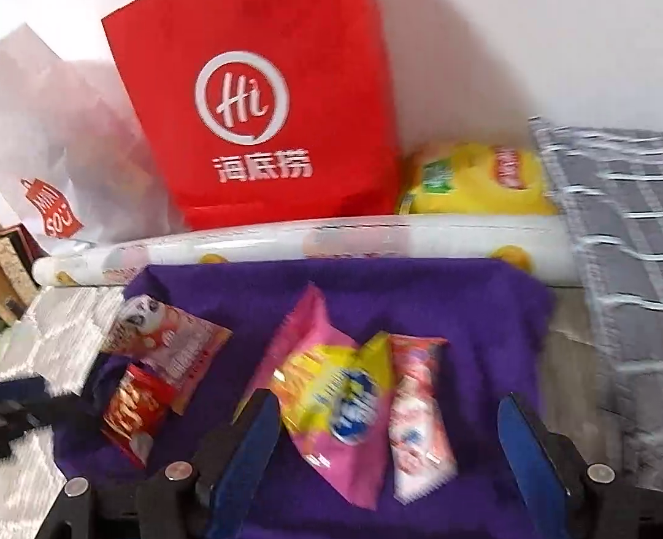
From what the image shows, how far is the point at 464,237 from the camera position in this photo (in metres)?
0.269

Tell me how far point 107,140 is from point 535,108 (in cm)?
45.6

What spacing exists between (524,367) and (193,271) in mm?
279

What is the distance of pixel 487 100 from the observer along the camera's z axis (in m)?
0.339

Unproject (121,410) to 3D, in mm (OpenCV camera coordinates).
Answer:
(-161, 100, 238)

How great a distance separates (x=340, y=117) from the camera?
27.0 centimetres

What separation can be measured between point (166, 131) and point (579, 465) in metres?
0.370

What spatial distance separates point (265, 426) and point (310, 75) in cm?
23.9

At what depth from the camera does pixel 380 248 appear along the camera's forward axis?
0.935 feet

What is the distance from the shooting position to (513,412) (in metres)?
0.087

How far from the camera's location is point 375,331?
27.4 cm

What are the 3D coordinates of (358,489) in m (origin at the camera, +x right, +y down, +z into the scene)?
(0.012, 0.121, 0.183)

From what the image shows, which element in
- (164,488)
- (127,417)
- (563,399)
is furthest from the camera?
(127,417)

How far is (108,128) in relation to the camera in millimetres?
343

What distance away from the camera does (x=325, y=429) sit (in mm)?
185

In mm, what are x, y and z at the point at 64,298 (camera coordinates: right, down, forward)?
(-362, 29, 412)

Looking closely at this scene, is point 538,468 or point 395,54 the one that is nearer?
point 538,468

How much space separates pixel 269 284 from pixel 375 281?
0.294 feet

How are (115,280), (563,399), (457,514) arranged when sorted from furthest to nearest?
(115,280)
(563,399)
(457,514)

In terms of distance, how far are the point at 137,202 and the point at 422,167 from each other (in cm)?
30.6

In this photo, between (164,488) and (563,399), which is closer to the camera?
(164,488)

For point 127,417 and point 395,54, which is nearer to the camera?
point 127,417

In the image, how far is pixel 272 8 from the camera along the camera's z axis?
0.214 m
